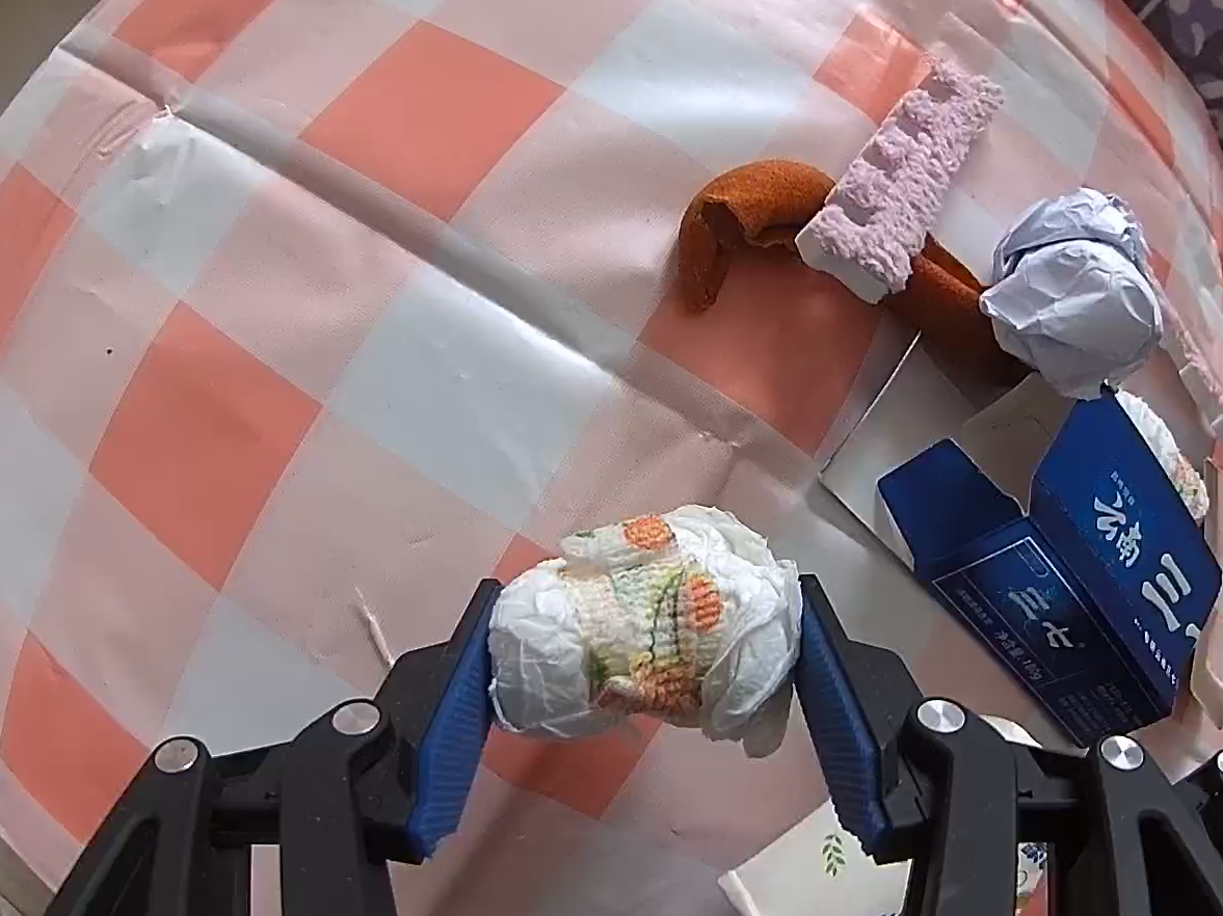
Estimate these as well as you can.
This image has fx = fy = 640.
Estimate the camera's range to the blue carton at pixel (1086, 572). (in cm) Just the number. 13.8
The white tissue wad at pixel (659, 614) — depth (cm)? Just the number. 9.8
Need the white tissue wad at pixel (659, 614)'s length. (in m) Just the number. 0.050
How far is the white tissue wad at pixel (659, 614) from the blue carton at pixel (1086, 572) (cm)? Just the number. 12.1
